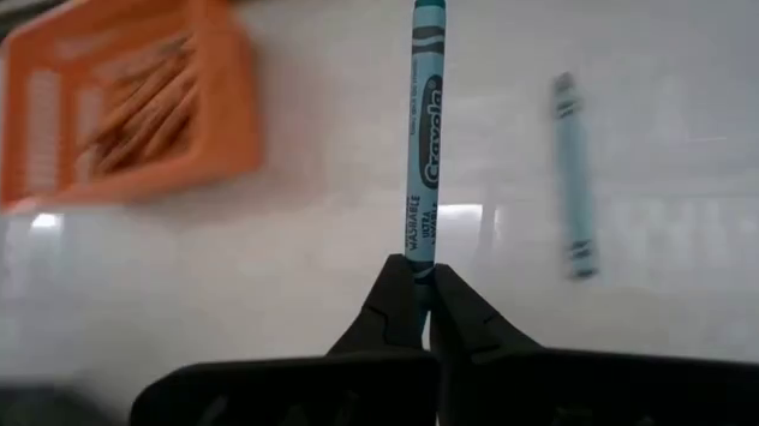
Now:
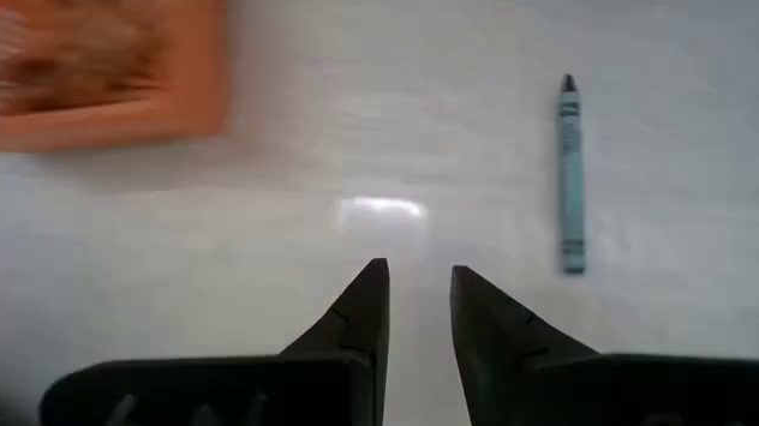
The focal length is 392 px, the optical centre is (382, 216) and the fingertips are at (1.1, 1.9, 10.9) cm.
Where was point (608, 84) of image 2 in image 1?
[606, 76]
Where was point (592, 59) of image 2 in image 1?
[588, 53]
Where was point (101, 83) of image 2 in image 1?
[160, 140]
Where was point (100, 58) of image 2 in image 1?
[158, 120]
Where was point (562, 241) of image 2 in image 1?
[572, 245]
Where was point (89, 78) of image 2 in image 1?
[151, 138]
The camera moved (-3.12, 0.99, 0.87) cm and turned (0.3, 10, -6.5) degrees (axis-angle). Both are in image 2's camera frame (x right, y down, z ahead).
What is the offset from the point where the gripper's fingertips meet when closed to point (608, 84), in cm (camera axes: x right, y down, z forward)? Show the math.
Match in image 1: (606, 76)
Lens distortion: small
With the camera's turn undone = (606, 76) rotated by (-0.3, -10, 6.5) degrees = (535, 110)
Parallax in x = 535 - 608 = -73 px
Pixels from centre = 535 - 382 = 153 px
Depth = (focal length × move right - pixels from centre × move ahead) / parallax = (392 × (-3.12) - 153 × 0.87) / (-73) = (-1223.04 - 133.11) / (-73) = -1356.15 / (-73) = 18.6 cm
Right of the camera ≈ 10.9 cm
Down from the camera ≈ -6.3 cm
Offset = (right, down, depth) - fingertips = (10.9, -6.3, 18.6) - (1.1, 1.9, 10.9) = (9.8, -8.2, 7.7) cm
Would the fingertips close on that exact spot? no
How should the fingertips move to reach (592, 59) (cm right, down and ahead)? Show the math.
Match in image 1: (588, 53)
Lens distortion: small
With the camera's turn undone = (588, 53) rotated by (-0.3, -10, 6.5) degrees = (522, 86)
Parallax in x = 522 - 592 = -70 px
Pixels from centre = 522 - 382 = 140 px
Depth = (focal length × move right - pixels from centre × move ahead) / parallax = (392 × (-3.12) - 140 × 0.87) / (-70) = (-1223.04 - 121.8) / (-70) = -1344.84 / (-70) = 19.2 cm
Right of the camera ≈ 10.5 cm
Down from the camera ≈ -7.8 cm
Offset = (right, down, depth) - fingertips = (10.5, -7.8, 19.2) - (1.1, 1.9, 10.9) = (9.4, -9.7, 8.3) cm
Would the fingertips close on that exact spot? no
